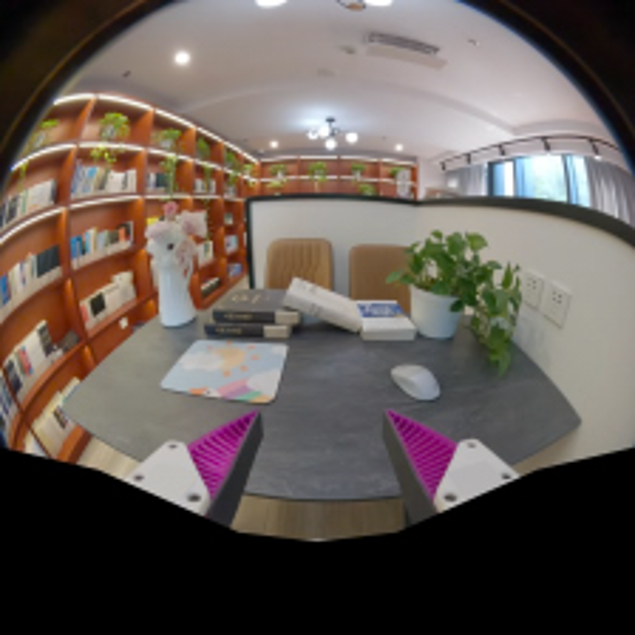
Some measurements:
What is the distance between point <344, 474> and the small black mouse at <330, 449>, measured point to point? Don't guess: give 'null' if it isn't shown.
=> null
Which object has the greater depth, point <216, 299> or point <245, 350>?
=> Ranking point <216, 299> and point <245, 350> by depth, the farther comes out as point <216, 299>.
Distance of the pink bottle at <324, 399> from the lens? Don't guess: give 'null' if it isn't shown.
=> null
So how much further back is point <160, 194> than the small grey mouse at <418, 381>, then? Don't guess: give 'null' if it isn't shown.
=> The depth of point <160, 194> exceeds that of the small grey mouse at <418, 381> by 1283 mm.
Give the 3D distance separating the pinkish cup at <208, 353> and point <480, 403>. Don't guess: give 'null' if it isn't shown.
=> null
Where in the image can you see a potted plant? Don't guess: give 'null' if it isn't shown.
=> <463, 284>
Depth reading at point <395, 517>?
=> As far as I can tell, point <395, 517> is 732 mm from the camera.
